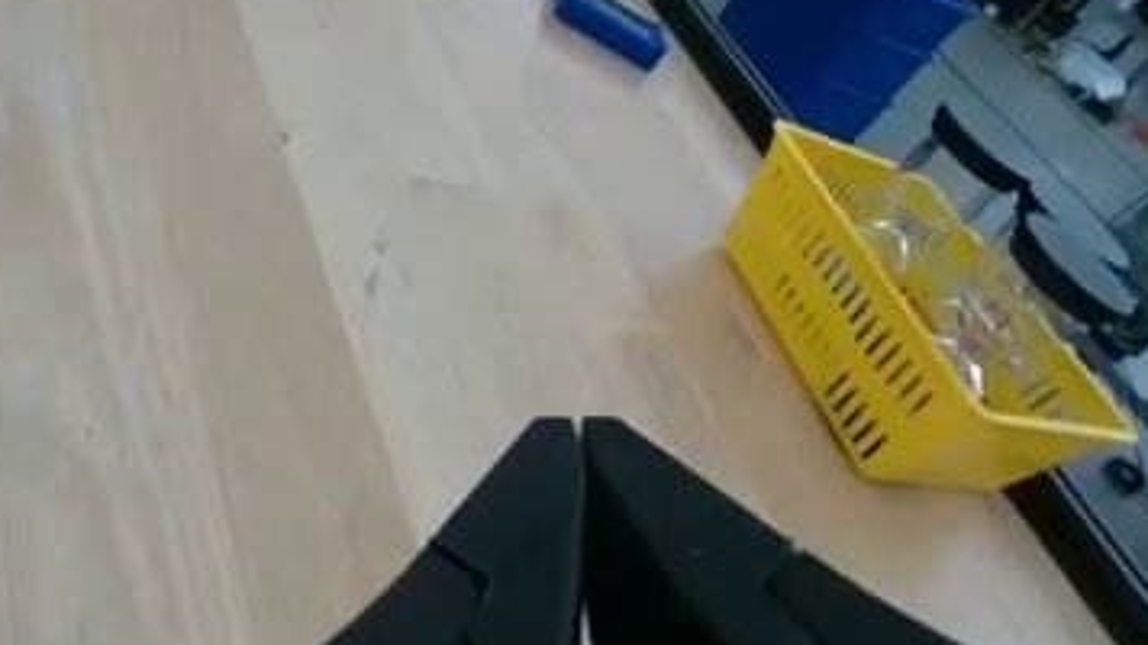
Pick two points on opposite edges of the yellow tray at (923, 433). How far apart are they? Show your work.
Actual span ~ 16.2 cm
Edges: (768, 148), (1019, 479)
Span in pixels = sqrt((1019 - 768)**2 + (479 - 148)**2) = 415 px
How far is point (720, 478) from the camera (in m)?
0.34
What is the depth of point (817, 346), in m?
0.40
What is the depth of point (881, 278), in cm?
37.7
